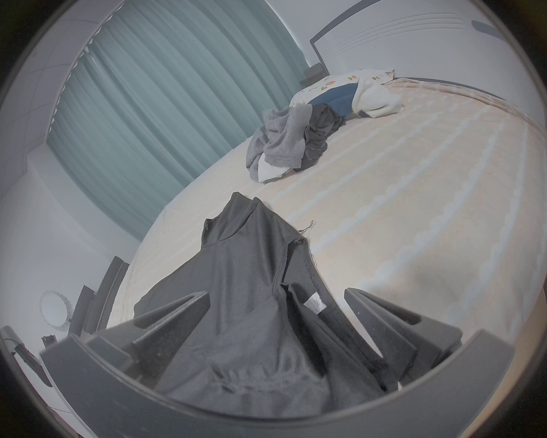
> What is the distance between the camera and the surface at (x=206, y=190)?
The depth is 69.6 centimetres.
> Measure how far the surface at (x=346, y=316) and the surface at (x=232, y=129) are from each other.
Best guess: 160.3 centimetres.
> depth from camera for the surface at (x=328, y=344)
The camera is 10.1 centimetres from the surface at (x=328, y=344).
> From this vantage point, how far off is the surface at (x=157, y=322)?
That's 4.8 centimetres.
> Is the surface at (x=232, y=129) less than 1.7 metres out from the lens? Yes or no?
Yes
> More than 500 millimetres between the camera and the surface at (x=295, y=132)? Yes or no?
No
